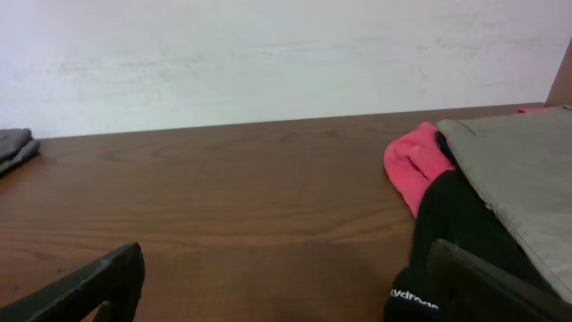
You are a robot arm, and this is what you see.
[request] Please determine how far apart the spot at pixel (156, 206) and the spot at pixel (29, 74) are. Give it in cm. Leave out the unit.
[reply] 42.5
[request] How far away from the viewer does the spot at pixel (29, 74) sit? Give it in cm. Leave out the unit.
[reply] 56.4
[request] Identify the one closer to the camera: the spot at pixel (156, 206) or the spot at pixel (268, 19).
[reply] spot at pixel (156, 206)
